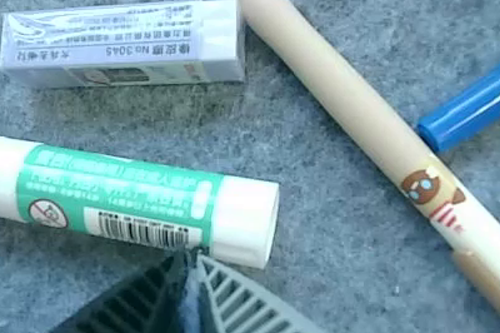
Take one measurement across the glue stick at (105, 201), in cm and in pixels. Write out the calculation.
Real size ≈ 1.9 cm
Endpoints: (100, 236), (113, 157)
Apparent size = √((113 − 100)² + (236 − 157)²) = 80 px
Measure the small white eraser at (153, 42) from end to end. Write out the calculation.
Real size ≈ 6.1 cm
Endpoints: (1, 49), (243, 39)
Apparent size = √((243 − 1)² + (49 − 39)²) = 242 px
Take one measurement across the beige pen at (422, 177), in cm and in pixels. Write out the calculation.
Real size ≈ 1.1 cm
Endpoints: (403, 195), (440, 161)
Apparent size = √((440 − 403)² + (195 − 161)²) = 50 px
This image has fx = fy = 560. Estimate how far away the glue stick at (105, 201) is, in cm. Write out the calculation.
Depth = focal length × real size / apparent size = 560 × 1.9 / 80 = 13.3 cm
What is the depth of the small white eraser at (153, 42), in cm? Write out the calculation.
Depth = focal length × real size / apparent size = 560 × 6.1 / 242 = 14.1 cm
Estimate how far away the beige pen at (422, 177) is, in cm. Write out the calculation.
Depth = focal length × real size / apparent size = 560 × 1.1 / 50 = 12.3 cm
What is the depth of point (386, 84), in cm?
13.8
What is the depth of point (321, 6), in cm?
14.3
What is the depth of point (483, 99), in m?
0.126
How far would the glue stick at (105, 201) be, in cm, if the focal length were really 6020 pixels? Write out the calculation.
Depth = focal length × real size / apparent size = 6020 × 1.9 / 80 = 143.0 cm
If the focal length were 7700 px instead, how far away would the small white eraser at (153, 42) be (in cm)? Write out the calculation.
Depth = focal length × real size / apparent size = 7700 × 6.1 / 242 = 194.1 cm
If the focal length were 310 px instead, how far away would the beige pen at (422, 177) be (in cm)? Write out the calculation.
Depth = focal length × real size / apparent size = 310 × 1.1 / 50 = 6.8 cm
